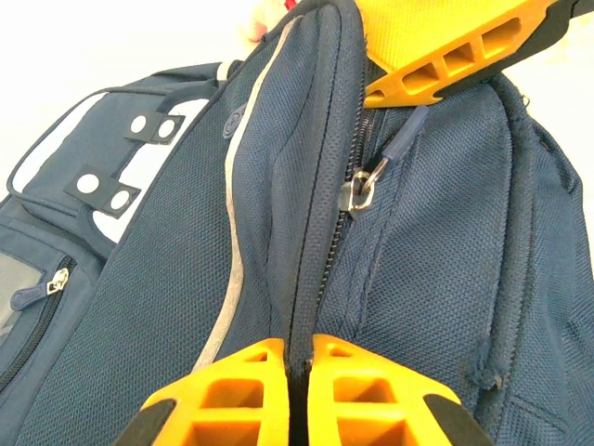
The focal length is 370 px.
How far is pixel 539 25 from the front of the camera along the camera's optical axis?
9.0 centimetres

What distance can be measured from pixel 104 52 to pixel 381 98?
57.3 centimetres

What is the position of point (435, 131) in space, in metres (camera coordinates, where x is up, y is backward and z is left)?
(0.030, -0.119, -0.047)

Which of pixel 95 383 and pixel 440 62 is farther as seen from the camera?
pixel 95 383

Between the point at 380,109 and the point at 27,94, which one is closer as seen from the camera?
the point at 380,109

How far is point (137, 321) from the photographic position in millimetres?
141

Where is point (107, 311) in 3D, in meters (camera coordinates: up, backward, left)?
(-0.037, -0.150, 0.077)

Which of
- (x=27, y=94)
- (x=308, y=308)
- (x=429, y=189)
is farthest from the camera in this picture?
(x=27, y=94)

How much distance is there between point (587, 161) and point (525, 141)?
23.8cm

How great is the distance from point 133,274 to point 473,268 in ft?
0.420

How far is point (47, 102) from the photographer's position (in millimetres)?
493

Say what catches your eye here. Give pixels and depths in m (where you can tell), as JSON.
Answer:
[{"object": "large navy blue fabric backpack", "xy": [167, 297], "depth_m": 0.139}, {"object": "metal zip slider", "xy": [357, 195]}]

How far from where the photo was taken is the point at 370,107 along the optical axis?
0.105 meters

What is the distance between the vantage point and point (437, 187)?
0.115m

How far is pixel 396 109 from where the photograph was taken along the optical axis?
0.109m

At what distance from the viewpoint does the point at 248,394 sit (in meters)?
0.073

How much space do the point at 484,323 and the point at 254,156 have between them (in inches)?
3.28

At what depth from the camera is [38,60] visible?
1.686ft
